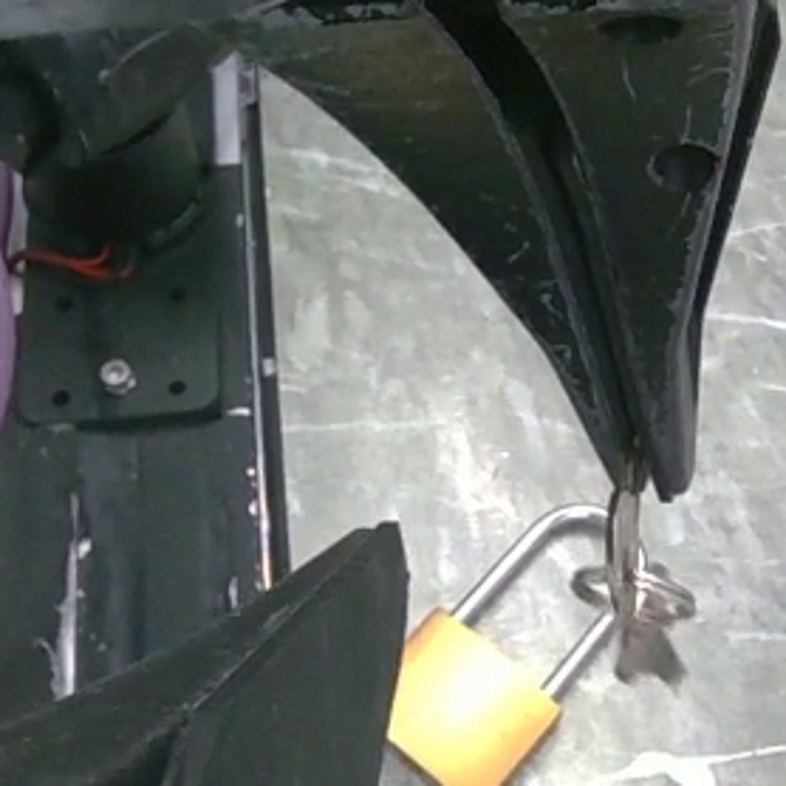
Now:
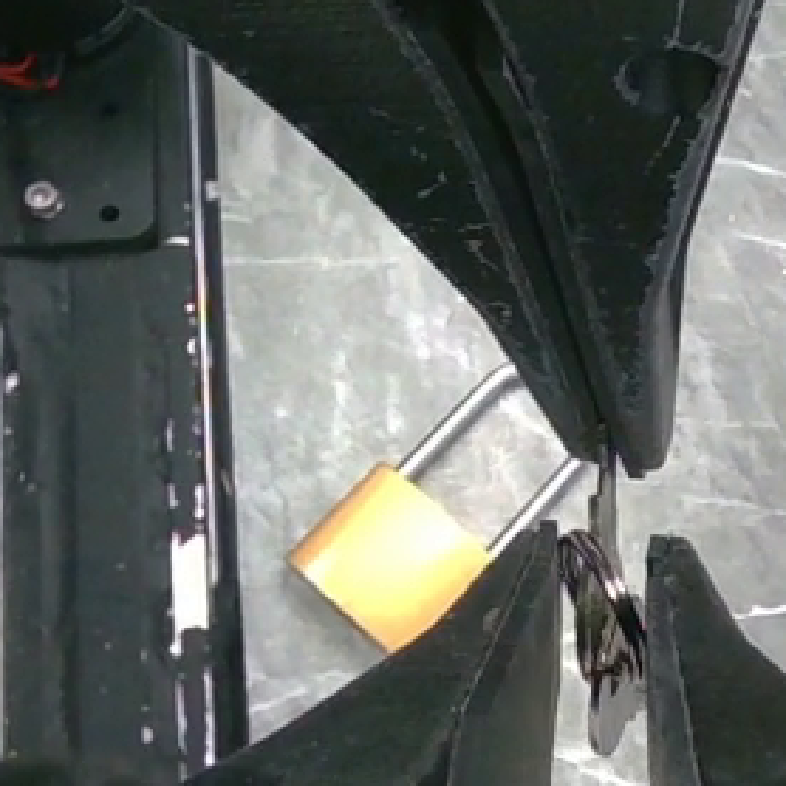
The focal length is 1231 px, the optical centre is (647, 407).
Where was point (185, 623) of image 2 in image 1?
hidden
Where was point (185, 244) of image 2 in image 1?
[246, 415]
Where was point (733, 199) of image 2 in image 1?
[755, 353]
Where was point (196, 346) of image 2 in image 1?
[257, 508]
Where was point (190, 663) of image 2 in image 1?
out of view
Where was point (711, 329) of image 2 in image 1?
[742, 473]
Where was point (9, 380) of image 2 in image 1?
[83, 545]
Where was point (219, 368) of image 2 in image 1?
[278, 528]
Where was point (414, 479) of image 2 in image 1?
[468, 623]
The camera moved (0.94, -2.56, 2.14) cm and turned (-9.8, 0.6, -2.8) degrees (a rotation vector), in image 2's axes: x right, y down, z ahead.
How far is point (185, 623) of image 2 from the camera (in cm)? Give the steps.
In image 1: hidden, so can't triangulate
Estimated depth ~ 39.0 cm
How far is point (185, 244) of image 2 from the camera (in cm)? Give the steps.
In image 1: (246, 415)
Lens distortion: small
Corrected for the turn = (246, 415) rotated by (9.8, -0.6, 2.8) degrees = (231, 182)
Disparity in y = 182 - 244 = -62 px
Pixels from centre = 182 - 407 = -225 px
Depth = (focal length * move down - pixels from centre * move ahead) / disparity = (1231 * (-2.56) - (-225) * 2.14) / (-62) = (-3151.36 - (-481.5)) / (-62) = -2669.86 / (-62) = 43.1 cm
